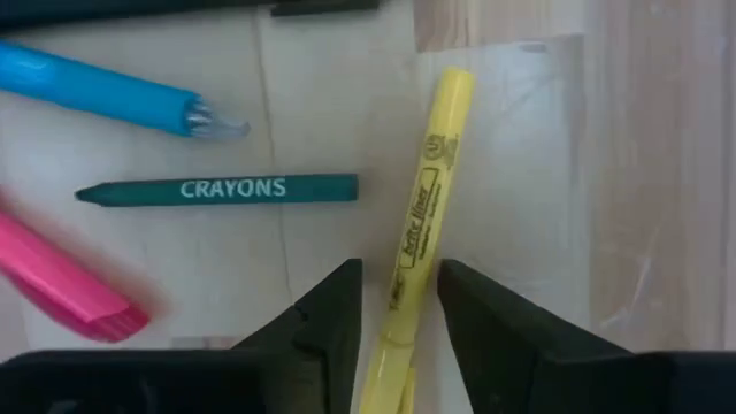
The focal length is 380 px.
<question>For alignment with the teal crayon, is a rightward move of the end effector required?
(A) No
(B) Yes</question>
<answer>(A) No</answer>
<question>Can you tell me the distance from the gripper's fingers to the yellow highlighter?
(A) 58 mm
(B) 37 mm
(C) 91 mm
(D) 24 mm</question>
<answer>(D) 24 mm</answer>
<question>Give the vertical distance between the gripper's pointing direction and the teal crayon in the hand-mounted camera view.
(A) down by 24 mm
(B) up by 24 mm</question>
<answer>(B) up by 24 mm</answer>
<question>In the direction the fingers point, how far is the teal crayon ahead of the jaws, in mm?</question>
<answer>5 mm.</answer>
